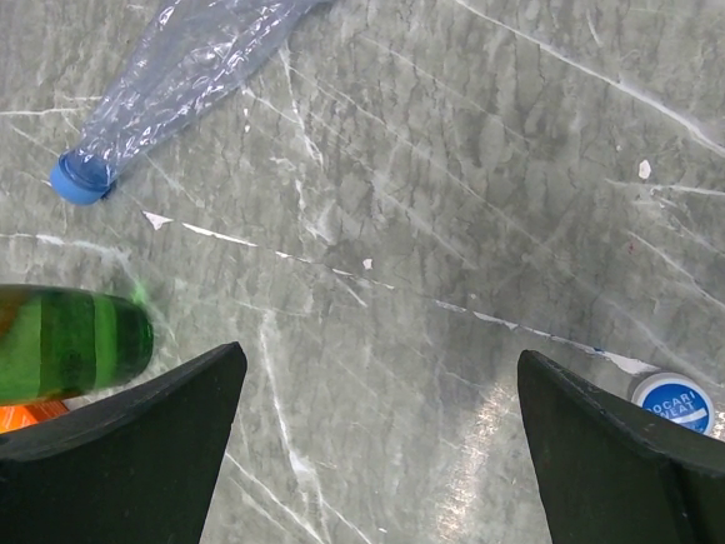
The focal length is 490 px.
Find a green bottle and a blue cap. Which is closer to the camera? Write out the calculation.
Green bottle: at (70, 343), depth ≈ 27.2 cm
Blue cap: at (84, 189), depth ≈ 32.5 cm
Depths: 27.2 < 32.5
Closer: green bottle
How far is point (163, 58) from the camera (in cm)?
31.2
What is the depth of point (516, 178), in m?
0.241
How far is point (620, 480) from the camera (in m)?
0.080
